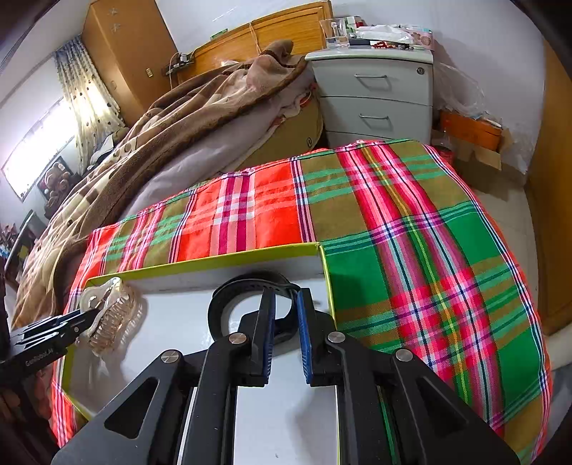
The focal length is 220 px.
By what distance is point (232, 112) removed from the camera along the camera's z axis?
468mm

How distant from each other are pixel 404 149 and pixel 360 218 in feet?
0.398

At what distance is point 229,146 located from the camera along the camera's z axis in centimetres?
49.4

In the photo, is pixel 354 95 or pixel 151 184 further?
pixel 354 95

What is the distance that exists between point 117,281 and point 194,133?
1.343 ft

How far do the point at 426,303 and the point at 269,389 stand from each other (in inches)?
4.39

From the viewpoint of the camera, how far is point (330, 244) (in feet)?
0.542

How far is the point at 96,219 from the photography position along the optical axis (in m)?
0.383

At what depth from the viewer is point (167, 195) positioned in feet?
1.446

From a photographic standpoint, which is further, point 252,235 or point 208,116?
point 208,116

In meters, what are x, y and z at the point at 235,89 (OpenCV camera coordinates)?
(-0.205, -0.624, 0.743)

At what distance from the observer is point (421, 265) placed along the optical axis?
0.130m

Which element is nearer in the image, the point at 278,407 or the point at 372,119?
the point at 278,407

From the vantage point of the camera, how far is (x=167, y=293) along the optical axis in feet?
0.576

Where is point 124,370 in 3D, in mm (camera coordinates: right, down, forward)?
(-148, 120, 136)

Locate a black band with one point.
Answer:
(243,290)

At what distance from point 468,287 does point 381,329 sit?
0.069m

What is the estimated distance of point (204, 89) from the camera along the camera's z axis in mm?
785
